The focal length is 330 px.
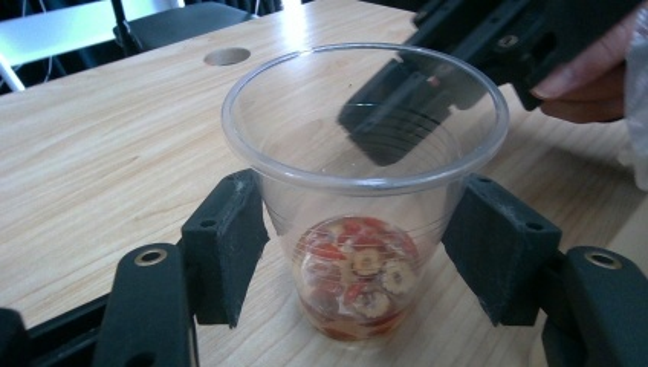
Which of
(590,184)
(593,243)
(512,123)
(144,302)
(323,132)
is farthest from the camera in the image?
(512,123)

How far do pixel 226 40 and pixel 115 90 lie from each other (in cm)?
14.2

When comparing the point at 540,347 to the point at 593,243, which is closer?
the point at 540,347

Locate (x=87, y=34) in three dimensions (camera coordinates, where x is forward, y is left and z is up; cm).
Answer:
(145.4, 104.5, 66.2)

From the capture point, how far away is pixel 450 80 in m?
0.095

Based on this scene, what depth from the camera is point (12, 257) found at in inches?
6.69

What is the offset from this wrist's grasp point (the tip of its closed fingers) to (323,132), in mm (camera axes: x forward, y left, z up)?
(12, 10, 27)

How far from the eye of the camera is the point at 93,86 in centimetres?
31.3

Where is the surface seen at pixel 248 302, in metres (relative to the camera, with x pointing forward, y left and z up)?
(0.148, 0.034, -0.053)

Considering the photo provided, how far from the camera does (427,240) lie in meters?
0.082

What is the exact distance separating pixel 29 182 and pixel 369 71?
23.2cm

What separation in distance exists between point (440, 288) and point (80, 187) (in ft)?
0.721

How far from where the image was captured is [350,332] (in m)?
0.109

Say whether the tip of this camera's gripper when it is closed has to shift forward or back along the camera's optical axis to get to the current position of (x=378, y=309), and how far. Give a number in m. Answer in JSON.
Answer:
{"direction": "back", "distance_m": 0.019}

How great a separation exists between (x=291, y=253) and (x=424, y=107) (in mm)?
62

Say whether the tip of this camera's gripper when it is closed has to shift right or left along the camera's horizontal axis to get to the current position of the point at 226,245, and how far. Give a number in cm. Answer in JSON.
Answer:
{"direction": "left", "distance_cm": 3.1}

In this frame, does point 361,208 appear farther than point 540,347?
No

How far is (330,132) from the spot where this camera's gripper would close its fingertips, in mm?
32

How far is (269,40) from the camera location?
15.07 inches

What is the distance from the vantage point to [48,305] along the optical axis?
0.492 feet

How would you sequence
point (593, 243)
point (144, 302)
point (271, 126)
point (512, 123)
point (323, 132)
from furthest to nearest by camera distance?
point (512, 123), point (593, 243), point (323, 132), point (271, 126), point (144, 302)

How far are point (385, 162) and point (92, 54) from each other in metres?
2.031

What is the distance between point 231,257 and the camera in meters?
0.077

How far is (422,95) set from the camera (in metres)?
0.106

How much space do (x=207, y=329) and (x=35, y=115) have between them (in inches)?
10.48

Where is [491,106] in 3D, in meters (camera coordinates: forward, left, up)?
(0.079, -0.040, 0.019)
